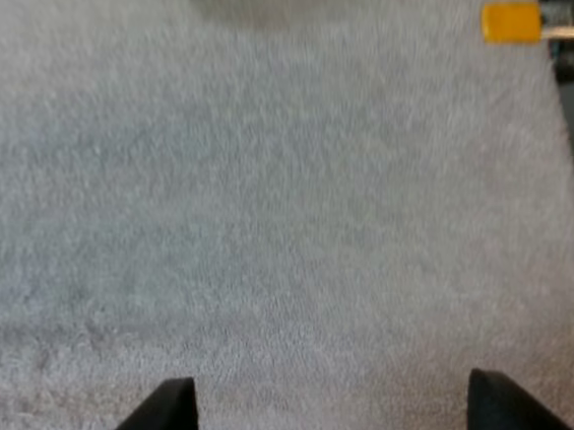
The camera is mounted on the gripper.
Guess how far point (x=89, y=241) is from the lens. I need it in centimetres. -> 28.4 centimeters
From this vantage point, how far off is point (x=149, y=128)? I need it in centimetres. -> 29.6 centimeters
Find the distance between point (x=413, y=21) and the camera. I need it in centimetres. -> 30.3 centimeters
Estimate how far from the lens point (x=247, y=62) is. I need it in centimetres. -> 30.2 centimeters
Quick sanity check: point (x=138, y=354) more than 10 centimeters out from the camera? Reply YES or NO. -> YES
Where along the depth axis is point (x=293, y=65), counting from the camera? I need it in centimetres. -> 30.1 centimeters
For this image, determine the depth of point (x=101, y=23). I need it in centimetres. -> 31.0 centimeters
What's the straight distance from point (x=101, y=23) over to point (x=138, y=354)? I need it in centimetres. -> 16.3 centimeters
